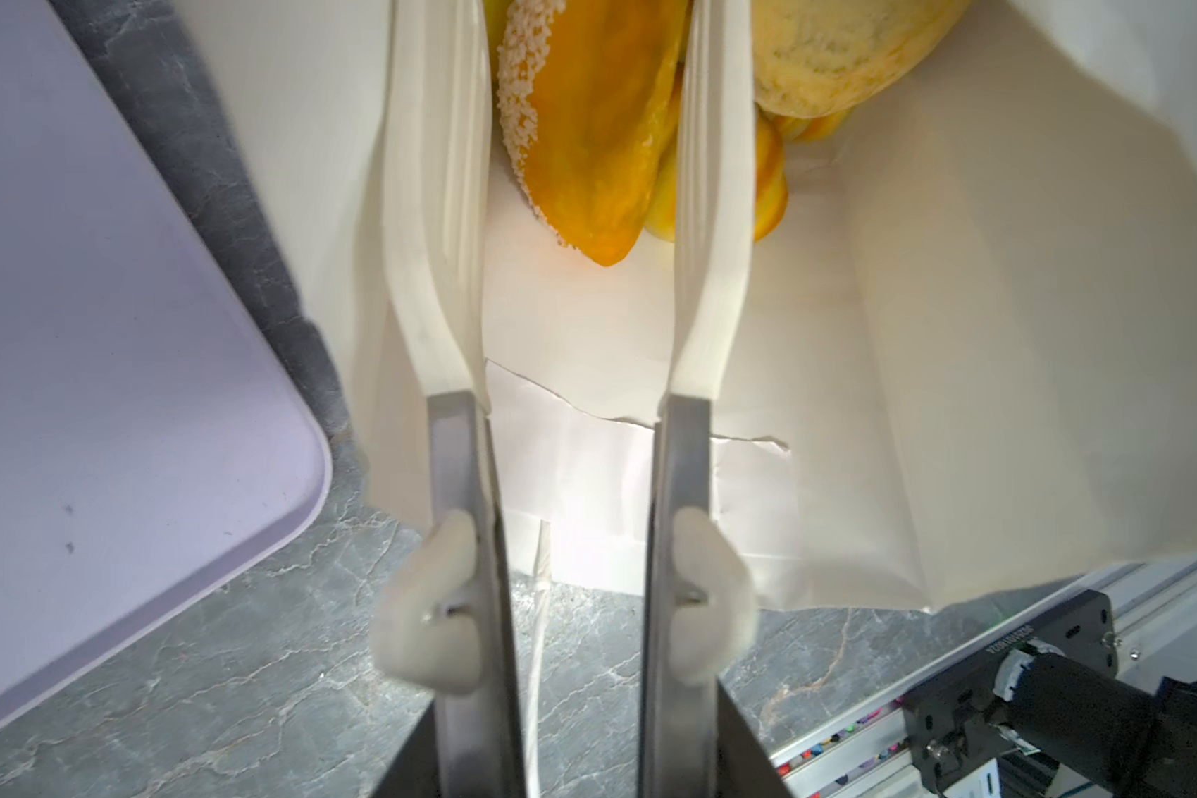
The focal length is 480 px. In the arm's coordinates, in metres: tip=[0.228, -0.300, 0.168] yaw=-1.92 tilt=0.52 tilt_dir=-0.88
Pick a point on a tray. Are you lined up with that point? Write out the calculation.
Tray: pixel (68, 330)
Going straight down, the gripper lands at: (479, 518)
Error right in the image ≈ -0.165 m
Error up in the image ≈ 0.082 m
Image right, in the arm's axes = (cos(yaw), sin(yaw)) = (cos(-1.92), sin(-1.92)) = (-0.342, -0.940)
Image up, in the arm's axes = (-sin(yaw), cos(yaw)) = (0.940, -0.342)
Move = error right * image right + error up * image up = -0.165 * (-0.342, -0.940) + 0.082 * (0.940, -0.342) = (0.134, 0.127) m
Goal = tip + move = (0.228, -0.300) + (0.134, 0.127) = (0.362, -0.173) m
Length of the move = sqrt(0.134^2 + 0.127^2) = 0.185 m
Lined up (within 0.02 m)? 0.185 >= 0.02, so no
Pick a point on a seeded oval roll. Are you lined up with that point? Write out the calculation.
Seeded oval roll: pixel (587, 132)
Going straight down, the gripper lands at: (479, 518)
Error right in the image ≈ 0.023 m
Error up in the image ≈ 0.132 m
Image right, in the arm's axes = (cos(yaw), sin(yaw)) = (cos(-1.92), sin(-1.92)) = (-0.342, -0.940)
Image up, in the arm's axes = (-sin(yaw), cos(yaw)) = (0.940, -0.342)
Move = error right * image right + error up * image up = 0.023 * (-0.342, -0.940) + 0.132 * (0.940, -0.342) = (0.116, -0.067) m
Goal = tip + move = (0.228, -0.300) + (0.116, -0.067) = (0.344, -0.367) m
Length of the move = sqrt(0.116^2 + (-0.067)^2) = 0.134 m
Lined up (within 0.02 m)? 0.134 >= 0.02, so no
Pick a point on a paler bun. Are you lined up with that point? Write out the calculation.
Paler bun: pixel (836, 51)
Going straight down, the gripper lands at: (479, 518)
Error right in the image ≈ 0.091 m
Error up in the image ≈ 0.150 m
Image right, in the arm's axes = (cos(yaw), sin(yaw)) = (cos(-1.92), sin(-1.92)) = (-0.342, -0.940)
Image up, in the arm's axes = (-sin(yaw), cos(yaw)) = (0.940, -0.342)
Move = error right * image right + error up * image up = 0.091 * (-0.342, -0.940) + 0.150 * (0.940, -0.342) = (0.110, -0.137) m
Goal = tip + move = (0.228, -0.300) + (0.110, -0.137) = (0.338, -0.437) m
Length of the move = sqrt(0.110^2 + (-0.137)^2) = 0.176 m
Lined up (within 0.02 m)? 0.176 >= 0.02, so no
